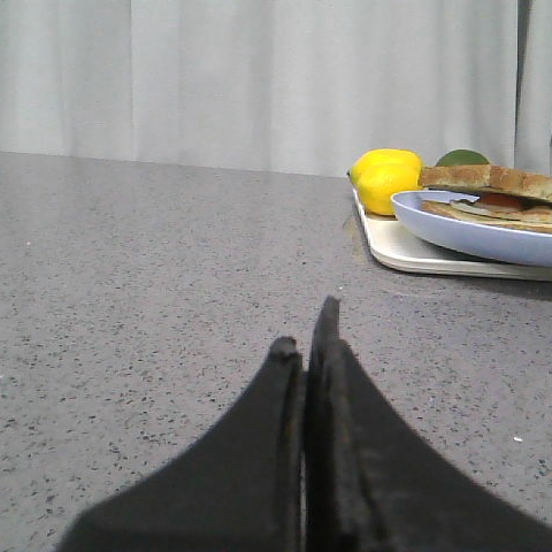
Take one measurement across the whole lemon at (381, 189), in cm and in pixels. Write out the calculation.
Actual size ≈ 6.5 cm
Edge pixels: (357, 189), (420, 189)
Size in pixels = 420 - 357 = 63 px
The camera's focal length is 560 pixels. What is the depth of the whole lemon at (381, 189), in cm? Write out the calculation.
Depth = focal length × actual size / size in pixels = 560 × 6.5 / 63 = 57.8 cm
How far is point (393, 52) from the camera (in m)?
0.739
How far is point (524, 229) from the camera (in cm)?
47.1
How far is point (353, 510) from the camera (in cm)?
6.4
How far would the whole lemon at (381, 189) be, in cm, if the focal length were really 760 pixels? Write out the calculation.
Depth = focal length × actual size / size in pixels = 760 × 6.5 / 63 = 78.4 cm
